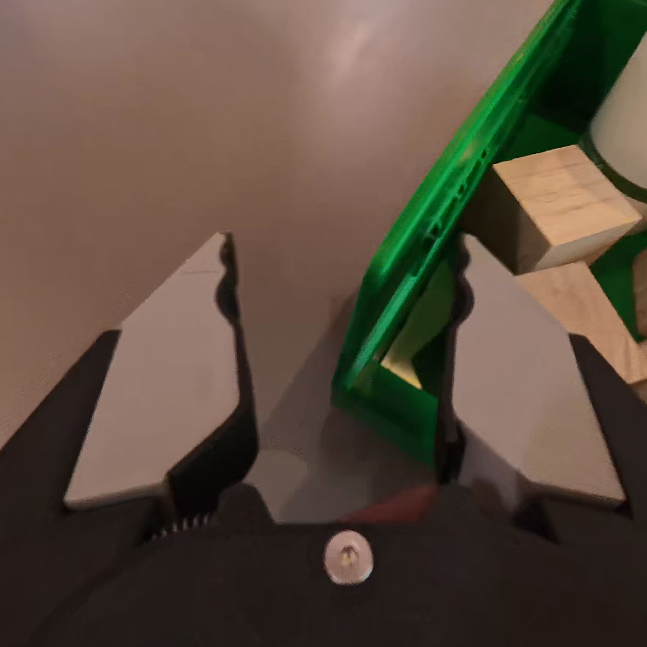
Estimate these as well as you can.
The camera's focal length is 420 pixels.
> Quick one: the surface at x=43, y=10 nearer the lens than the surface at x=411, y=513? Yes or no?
no
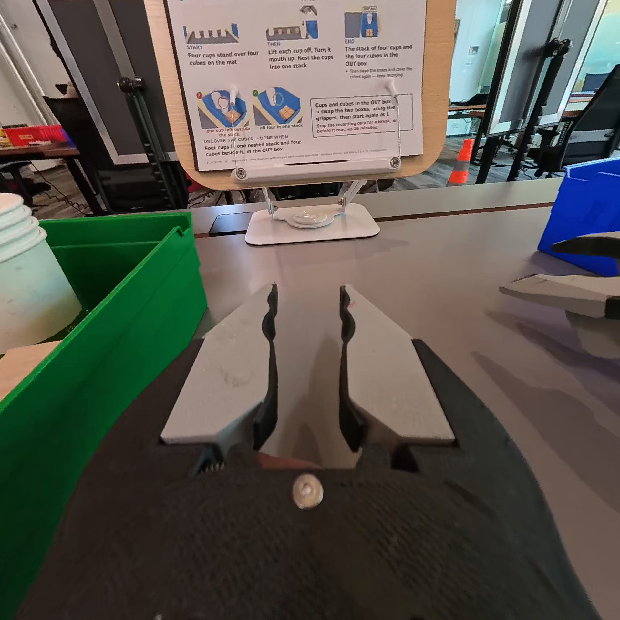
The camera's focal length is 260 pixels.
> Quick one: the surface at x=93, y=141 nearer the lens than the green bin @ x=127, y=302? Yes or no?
no
